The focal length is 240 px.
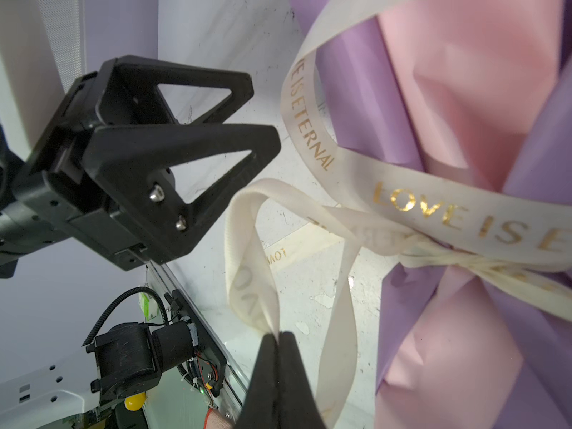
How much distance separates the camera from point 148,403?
732 mm

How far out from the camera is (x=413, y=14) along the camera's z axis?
0.297 ft

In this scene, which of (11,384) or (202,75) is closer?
(202,75)

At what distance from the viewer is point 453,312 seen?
0.10 meters

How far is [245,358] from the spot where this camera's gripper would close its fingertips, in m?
0.27

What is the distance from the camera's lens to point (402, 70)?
95 mm

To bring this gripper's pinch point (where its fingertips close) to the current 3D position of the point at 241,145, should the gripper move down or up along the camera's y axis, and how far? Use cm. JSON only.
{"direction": "up", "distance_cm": 7.9}

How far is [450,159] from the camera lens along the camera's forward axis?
0.303ft

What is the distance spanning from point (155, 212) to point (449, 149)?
0.12 m

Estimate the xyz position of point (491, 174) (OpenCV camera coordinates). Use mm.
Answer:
(71, -13, 86)

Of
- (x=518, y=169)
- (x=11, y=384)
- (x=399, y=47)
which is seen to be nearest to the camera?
(x=518, y=169)

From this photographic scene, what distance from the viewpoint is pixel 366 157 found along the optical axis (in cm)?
11.1

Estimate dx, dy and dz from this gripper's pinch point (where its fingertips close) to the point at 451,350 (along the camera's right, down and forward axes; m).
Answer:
(0.073, 0.004, 0.008)

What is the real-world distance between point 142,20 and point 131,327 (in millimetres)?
553

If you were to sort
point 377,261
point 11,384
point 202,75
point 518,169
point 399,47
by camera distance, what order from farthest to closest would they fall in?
point 11,384
point 377,261
point 202,75
point 399,47
point 518,169

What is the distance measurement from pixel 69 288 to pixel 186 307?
329 mm

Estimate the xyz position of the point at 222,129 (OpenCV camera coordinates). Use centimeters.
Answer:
(-2.9, -3.6, 10.6)

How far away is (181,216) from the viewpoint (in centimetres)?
12.2

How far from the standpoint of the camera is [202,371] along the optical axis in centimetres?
40.4

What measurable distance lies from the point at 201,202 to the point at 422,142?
10.7 centimetres

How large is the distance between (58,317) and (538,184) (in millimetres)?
802

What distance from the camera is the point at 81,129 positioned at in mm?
106

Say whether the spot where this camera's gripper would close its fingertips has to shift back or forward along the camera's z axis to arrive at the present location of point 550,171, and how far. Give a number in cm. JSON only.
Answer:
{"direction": "back", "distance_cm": 2.6}

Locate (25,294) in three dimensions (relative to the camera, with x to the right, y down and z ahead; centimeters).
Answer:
(-55.1, 15.8, 48.9)

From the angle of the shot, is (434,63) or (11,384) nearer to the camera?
(434,63)

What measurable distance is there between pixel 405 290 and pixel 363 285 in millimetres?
77

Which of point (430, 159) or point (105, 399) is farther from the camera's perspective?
point (105, 399)
